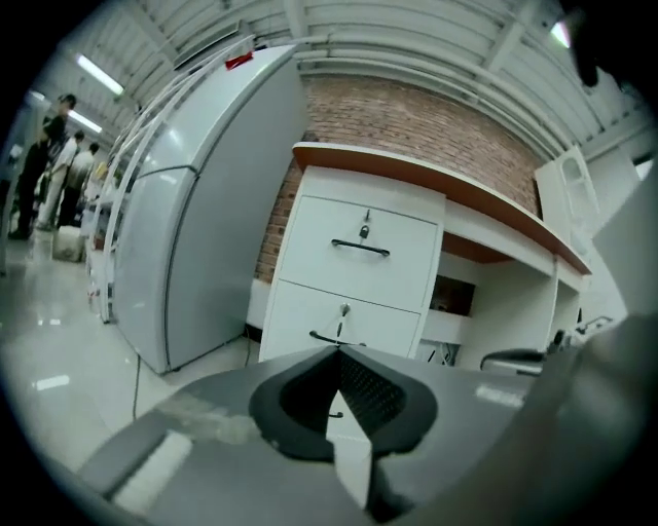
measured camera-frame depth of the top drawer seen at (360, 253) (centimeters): 29.4
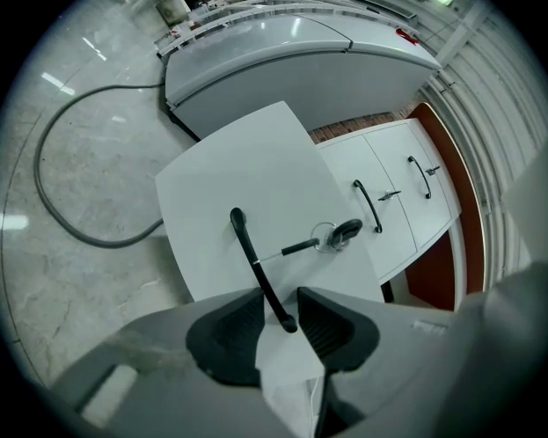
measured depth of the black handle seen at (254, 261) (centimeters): 11.3
